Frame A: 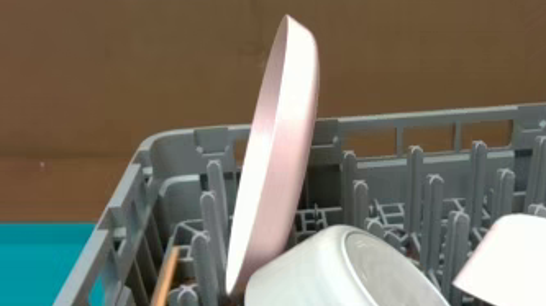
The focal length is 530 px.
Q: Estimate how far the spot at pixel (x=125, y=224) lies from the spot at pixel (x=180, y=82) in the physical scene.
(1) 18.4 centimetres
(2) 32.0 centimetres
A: (2) 32.0 centimetres
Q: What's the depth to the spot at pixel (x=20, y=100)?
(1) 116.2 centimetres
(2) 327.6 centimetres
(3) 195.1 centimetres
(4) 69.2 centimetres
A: (4) 69.2 centimetres
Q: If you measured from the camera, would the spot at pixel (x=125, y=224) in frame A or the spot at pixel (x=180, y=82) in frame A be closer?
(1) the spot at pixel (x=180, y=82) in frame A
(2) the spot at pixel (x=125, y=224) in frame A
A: (2) the spot at pixel (x=125, y=224) in frame A
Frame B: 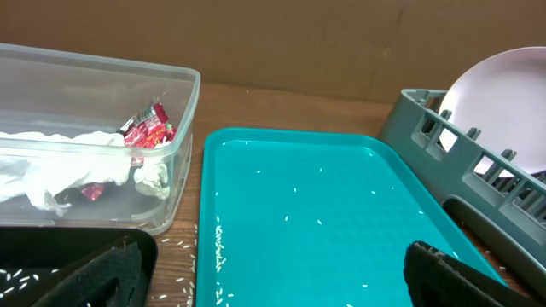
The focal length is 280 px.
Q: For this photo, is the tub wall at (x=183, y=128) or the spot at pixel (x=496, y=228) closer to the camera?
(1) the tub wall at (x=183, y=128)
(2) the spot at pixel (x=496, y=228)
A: (1) the tub wall at (x=183, y=128)
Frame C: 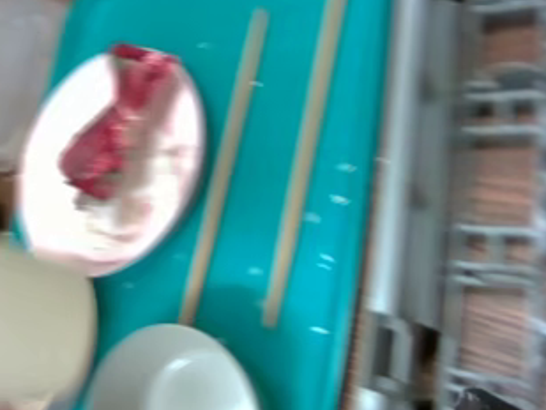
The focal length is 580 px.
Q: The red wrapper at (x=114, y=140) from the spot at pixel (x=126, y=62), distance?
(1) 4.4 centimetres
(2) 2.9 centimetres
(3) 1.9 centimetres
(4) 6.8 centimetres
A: (4) 6.8 centimetres
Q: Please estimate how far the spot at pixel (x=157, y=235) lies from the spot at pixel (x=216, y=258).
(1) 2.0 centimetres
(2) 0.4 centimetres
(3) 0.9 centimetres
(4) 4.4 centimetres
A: (4) 4.4 centimetres
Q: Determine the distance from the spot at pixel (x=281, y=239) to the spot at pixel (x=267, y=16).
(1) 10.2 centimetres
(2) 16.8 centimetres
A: (2) 16.8 centimetres
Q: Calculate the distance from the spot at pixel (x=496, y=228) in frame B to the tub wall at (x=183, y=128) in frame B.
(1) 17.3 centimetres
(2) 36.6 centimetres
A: (2) 36.6 centimetres
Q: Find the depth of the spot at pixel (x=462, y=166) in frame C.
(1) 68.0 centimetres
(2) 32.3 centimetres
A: (2) 32.3 centimetres
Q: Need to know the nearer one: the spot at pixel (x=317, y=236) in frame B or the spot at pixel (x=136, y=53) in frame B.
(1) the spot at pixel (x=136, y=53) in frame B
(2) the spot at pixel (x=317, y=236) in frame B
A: (2) the spot at pixel (x=317, y=236) in frame B
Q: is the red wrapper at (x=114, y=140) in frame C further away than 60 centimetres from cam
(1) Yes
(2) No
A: (2) No
